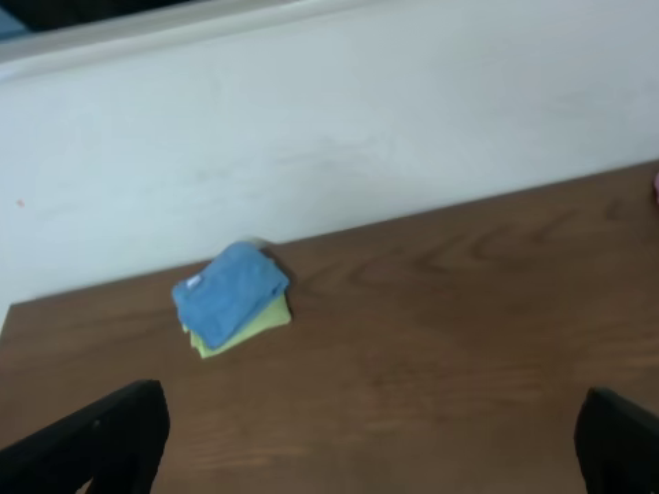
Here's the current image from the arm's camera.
Who is nearer to the camera, the point at 164,295 or the point at 52,148?
the point at 52,148
Who is nearer to the camera, the point at 279,400 or the point at 85,44?
the point at 85,44
Is it more than 24 cm from the camera to the point at 383,413?
yes
